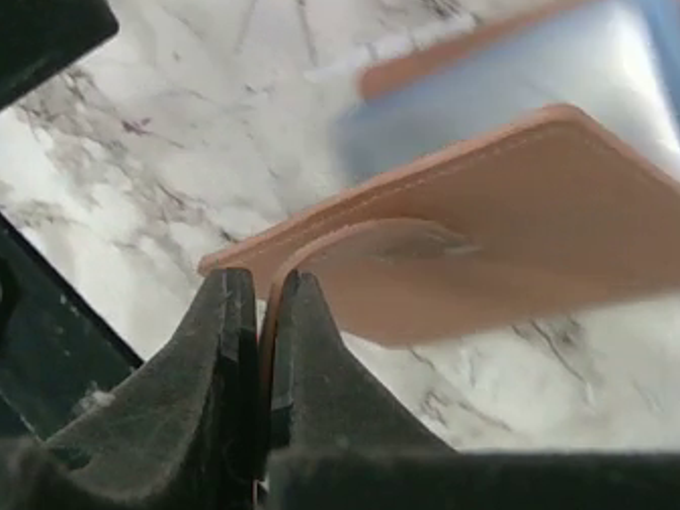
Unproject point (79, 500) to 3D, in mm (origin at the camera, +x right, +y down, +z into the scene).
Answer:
(-12, 11, 40)

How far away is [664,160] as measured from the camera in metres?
0.20

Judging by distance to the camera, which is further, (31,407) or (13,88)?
(31,407)

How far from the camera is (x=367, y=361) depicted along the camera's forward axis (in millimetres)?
276

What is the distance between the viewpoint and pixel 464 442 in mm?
262

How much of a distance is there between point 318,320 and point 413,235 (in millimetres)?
63

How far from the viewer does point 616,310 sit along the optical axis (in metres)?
0.23

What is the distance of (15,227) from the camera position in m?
0.37

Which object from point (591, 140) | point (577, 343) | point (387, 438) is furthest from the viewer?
point (577, 343)

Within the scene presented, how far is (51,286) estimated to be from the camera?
36.3 centimetres

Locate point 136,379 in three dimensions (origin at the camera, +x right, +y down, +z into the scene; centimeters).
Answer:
(-2.2, 1.3, 9.6)

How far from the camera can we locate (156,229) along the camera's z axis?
1.052 feet

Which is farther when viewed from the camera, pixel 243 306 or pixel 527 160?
pixel 527 160

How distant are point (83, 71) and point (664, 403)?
0.23 meters

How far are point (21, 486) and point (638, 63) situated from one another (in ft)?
0.64

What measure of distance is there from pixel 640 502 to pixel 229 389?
0.215 ft

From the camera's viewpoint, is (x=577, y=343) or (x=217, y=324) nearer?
(x=217, y=324)

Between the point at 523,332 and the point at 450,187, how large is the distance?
9.8 cm

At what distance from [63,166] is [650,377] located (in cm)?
23.2

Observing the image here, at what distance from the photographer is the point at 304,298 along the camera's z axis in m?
0.13

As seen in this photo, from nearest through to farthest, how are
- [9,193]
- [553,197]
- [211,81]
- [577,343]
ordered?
[553,197]
[577,343]
[211,81]
[9,193]

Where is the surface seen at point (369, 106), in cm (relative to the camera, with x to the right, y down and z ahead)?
(0.8, -4.4, 25.8)

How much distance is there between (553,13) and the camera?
226 mm
